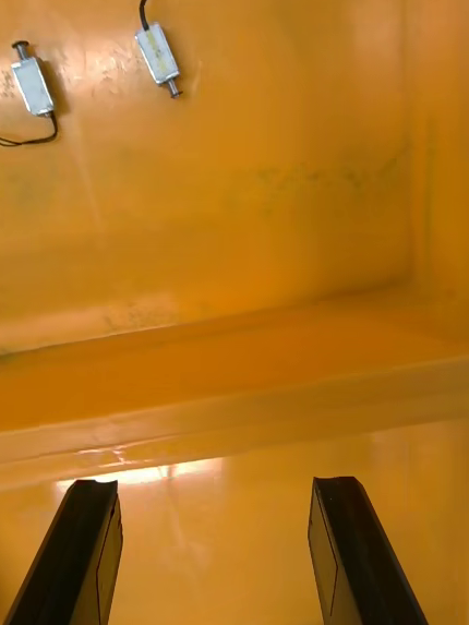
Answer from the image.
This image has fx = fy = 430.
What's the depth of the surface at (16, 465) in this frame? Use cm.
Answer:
About 18.1 cm.
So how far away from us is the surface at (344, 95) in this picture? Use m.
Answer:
About 0.188 m.
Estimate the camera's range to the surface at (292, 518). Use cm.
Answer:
About 28.9 cm.
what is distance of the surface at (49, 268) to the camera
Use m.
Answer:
About 0.214 m.
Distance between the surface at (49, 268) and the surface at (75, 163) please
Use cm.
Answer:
About 5.5 cm.
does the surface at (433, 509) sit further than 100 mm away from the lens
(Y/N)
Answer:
Y.
